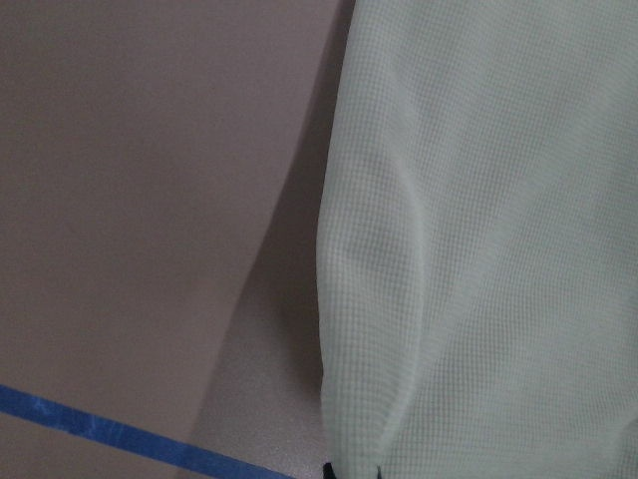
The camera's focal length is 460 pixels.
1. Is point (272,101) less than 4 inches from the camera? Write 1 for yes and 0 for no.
0
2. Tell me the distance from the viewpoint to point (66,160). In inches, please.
Estimated at 6.9 inches.
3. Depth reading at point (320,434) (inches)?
The depth is 7.8 inches.
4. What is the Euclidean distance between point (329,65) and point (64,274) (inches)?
Roughly 5.3 inches.
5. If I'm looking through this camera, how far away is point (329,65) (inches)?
It's roughly 7.6 inches from the lens.
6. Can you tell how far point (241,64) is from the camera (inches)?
Roughly 7.4 inches from the viewpoint.
